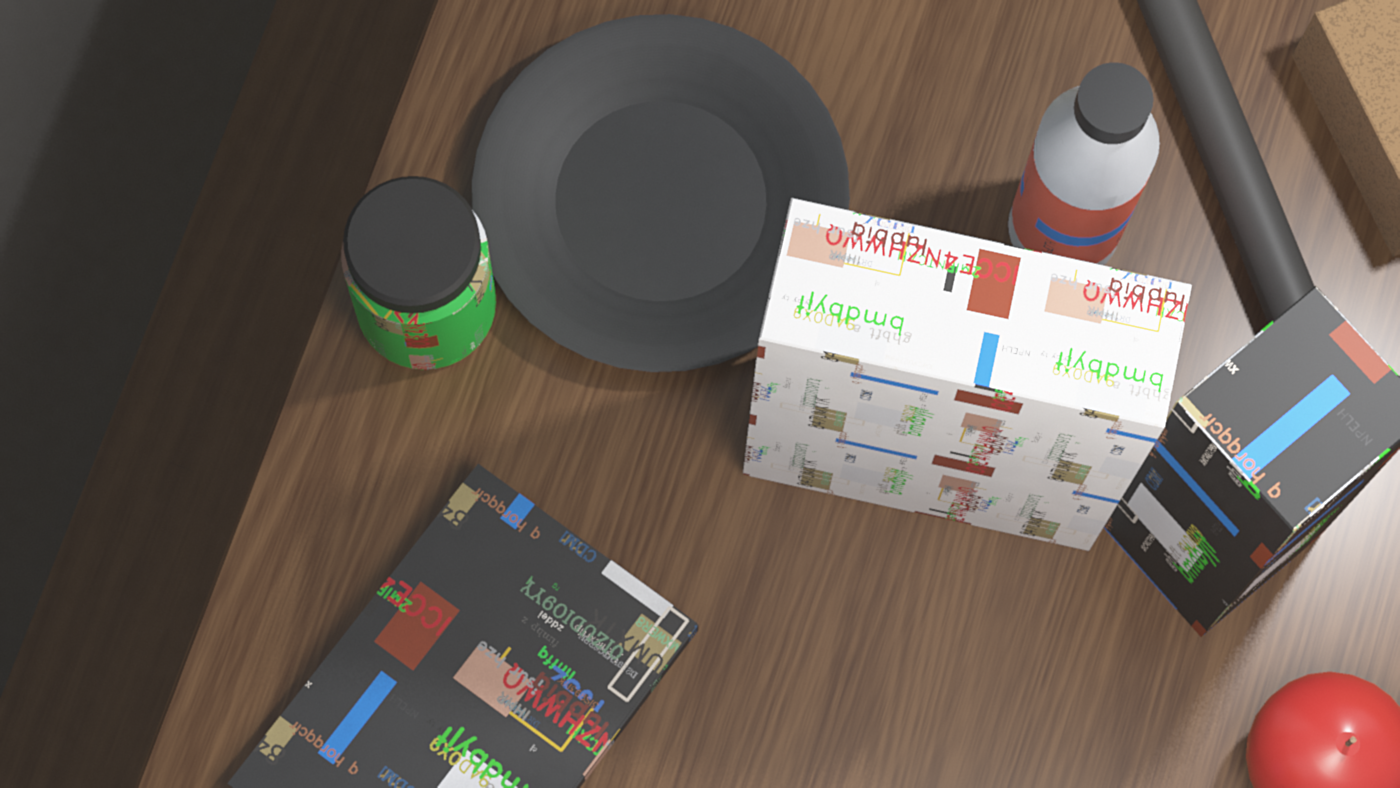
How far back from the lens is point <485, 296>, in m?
Approximately 1.34 m.
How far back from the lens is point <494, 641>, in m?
Approximately 1.34 m.
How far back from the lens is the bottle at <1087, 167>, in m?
Approximately 1.28 m.
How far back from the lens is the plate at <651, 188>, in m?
Approximately 1.41 m.
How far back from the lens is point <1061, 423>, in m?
Approximately 1.19 m.
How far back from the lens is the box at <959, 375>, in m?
Approximately 1.17 m.
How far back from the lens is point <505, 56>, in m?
Looks like 1.43 m.
